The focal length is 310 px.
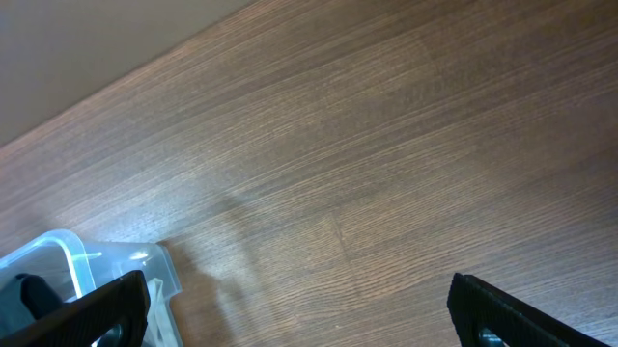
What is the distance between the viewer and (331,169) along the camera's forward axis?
13.94 inches

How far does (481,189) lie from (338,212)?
14.8cm

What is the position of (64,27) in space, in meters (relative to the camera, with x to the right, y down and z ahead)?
(-0.261, -0.156, 0.334)

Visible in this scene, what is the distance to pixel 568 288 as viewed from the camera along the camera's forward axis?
291 millimetres

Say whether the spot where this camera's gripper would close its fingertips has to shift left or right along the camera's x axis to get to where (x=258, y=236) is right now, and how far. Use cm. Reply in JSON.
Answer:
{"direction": "left", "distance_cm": 5.5}

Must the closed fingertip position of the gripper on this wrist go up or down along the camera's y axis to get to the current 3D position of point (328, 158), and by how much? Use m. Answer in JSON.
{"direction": "up", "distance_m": 0.050}

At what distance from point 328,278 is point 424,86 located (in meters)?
0.235

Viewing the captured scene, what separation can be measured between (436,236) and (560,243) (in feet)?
0.367

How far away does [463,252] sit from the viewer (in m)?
0.314

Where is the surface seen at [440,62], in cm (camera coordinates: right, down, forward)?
(14.9, -12.2, 34.4)

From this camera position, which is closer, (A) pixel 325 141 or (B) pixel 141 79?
(A) pixel 325 141

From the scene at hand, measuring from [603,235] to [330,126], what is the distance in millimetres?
283

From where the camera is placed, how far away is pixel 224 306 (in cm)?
35.9

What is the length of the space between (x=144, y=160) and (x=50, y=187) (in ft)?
0.507

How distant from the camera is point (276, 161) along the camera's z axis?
36.9cm

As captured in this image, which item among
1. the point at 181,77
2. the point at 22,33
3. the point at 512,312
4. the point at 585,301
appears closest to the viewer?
the point at 512,312

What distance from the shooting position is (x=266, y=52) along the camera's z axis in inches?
15.40

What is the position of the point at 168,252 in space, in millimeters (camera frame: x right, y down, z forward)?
(-169, 98, 384)

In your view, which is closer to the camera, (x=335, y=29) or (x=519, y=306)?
(x=519, y=306)

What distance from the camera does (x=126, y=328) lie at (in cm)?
8.2

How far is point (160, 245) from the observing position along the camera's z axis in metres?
0.387

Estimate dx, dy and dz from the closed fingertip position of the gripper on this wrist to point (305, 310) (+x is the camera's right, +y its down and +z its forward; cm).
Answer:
(0.0, 11.6, 24.4)

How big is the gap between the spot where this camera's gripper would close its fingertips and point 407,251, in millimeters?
258

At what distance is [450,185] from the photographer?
0.325 m

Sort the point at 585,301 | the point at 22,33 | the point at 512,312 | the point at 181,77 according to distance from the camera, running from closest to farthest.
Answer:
the point at 512,312 < the point at 585,301 < the point at 22,33 < the point at 181,77

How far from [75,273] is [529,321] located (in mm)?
300

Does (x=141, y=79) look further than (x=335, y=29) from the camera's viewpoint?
Yes
